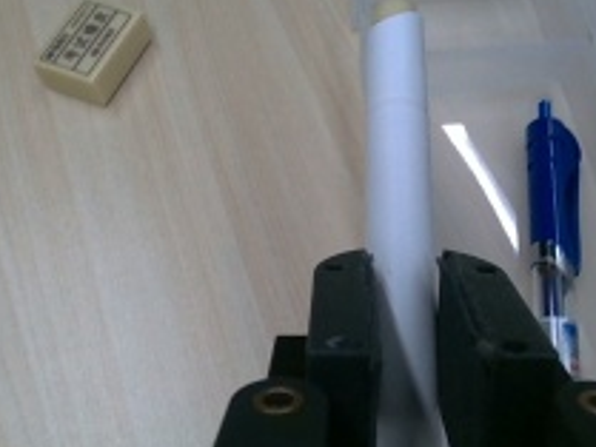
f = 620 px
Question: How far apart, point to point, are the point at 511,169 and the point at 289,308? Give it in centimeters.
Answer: 8.3

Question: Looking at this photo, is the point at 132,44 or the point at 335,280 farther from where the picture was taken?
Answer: point at 132,44

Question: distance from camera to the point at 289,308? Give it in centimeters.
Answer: 17.3

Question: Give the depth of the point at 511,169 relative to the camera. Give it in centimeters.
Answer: 19.2

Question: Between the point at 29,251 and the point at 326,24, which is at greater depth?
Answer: point at 326,24

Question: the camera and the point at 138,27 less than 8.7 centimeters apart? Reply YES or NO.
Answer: NO

